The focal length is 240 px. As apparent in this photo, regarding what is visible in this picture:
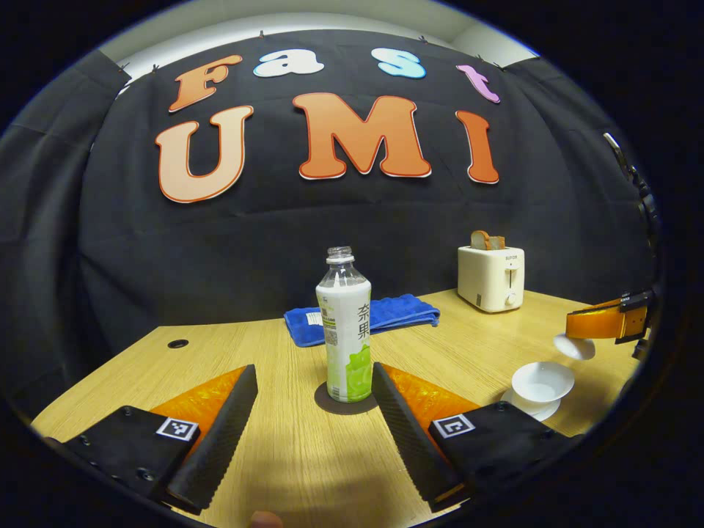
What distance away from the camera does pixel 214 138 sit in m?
0.47

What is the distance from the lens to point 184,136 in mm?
443

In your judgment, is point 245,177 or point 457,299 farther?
point 457,299

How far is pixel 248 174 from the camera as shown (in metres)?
0.51

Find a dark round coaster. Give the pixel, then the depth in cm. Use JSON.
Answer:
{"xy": [331, 405], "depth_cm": 25.7}

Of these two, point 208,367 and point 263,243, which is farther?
point 263,243

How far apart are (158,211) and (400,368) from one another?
70.9 cm

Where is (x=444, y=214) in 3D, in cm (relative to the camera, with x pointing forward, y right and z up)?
(63.8, 27.3, 16.2)

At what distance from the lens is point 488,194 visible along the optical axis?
627mm

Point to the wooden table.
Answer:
(297,455)

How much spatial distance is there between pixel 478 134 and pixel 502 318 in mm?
643

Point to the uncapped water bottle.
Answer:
[348, 337]

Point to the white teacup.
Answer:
(541, 381)

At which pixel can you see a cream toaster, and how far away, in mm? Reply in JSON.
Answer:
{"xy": [491, 277], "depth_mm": 494}

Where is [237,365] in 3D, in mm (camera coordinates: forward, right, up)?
(361, -205, -218)

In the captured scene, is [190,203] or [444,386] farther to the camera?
[190,203]

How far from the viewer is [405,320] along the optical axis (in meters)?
0.49

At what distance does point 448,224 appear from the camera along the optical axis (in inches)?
25.48

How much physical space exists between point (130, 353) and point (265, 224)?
0.53 meters

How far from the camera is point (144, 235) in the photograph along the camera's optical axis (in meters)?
0.46

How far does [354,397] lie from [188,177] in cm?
66.8

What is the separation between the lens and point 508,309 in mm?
493
